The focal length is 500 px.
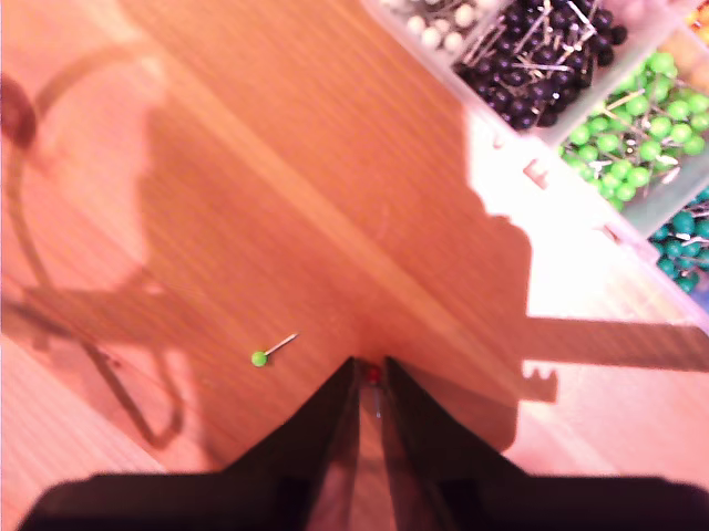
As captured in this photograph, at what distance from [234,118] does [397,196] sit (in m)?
0.042

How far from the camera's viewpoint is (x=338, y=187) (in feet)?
0.394

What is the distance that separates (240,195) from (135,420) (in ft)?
0.246

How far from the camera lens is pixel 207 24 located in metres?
0.113

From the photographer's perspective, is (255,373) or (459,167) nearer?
(459,167)

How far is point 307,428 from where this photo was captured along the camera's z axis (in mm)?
93

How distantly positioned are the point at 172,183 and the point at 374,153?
0.051m

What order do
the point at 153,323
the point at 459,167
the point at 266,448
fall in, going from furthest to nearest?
the point at 153,323 → the point at 459,167 → the point at 266,448

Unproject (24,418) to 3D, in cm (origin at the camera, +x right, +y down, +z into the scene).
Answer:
(-10.1, 4.5, 15.0)

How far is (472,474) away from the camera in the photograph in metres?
0.078

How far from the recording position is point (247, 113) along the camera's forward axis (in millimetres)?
118

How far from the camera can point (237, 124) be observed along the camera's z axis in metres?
0.119

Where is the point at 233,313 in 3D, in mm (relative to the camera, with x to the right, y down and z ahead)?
(-34, 12, 133)

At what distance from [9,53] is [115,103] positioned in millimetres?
29

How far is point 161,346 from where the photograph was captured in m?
0.138

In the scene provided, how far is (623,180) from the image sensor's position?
10.4 centimetres

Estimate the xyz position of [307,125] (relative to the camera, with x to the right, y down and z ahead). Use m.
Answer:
(-0.013, -0.033, 0.117)

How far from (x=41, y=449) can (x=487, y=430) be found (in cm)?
13.3

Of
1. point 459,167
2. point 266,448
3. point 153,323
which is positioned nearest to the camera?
point 266,448

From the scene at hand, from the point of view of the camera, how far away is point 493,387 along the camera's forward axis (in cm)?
13.0

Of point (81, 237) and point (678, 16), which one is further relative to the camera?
point (81, 237)

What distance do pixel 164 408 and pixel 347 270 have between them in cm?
6.8
